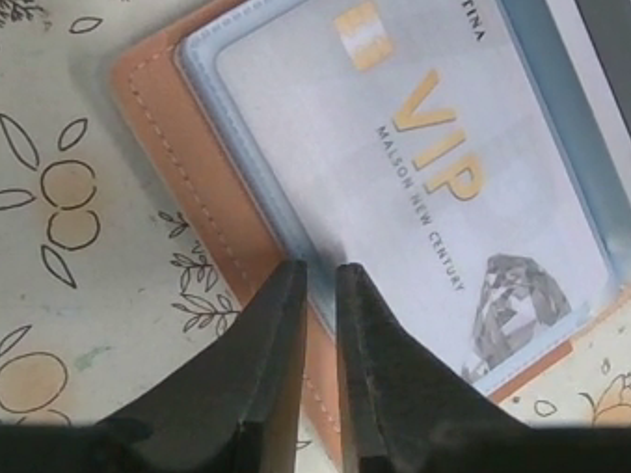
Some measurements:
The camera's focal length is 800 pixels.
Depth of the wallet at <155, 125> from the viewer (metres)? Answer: Around 0.143m.
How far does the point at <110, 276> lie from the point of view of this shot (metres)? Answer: Around 0.149m.
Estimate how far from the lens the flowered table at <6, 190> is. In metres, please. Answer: Around 0.141m.
